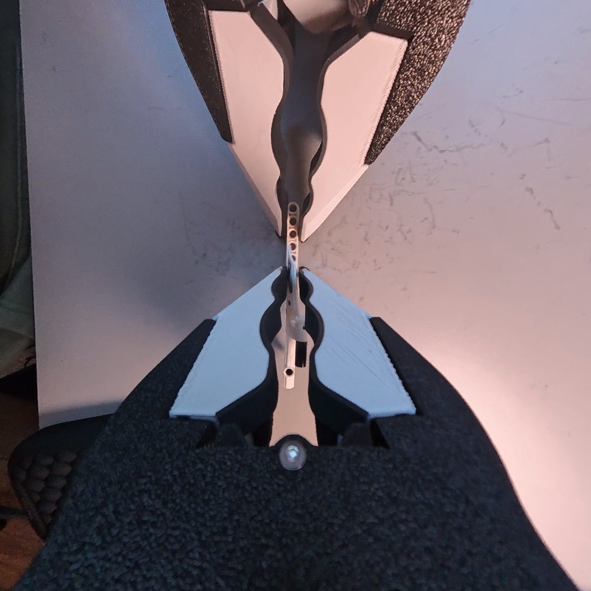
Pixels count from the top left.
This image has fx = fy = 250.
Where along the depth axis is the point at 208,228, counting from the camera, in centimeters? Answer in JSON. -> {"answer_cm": 17.5}
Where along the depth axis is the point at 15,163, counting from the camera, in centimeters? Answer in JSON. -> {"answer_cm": 17.8}
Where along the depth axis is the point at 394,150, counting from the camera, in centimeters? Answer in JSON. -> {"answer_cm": 15.4}
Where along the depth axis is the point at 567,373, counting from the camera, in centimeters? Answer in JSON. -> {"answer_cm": 16.7}
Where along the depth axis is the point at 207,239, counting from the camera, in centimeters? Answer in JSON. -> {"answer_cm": 17.7}
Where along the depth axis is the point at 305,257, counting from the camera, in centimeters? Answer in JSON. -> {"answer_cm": 17.2}
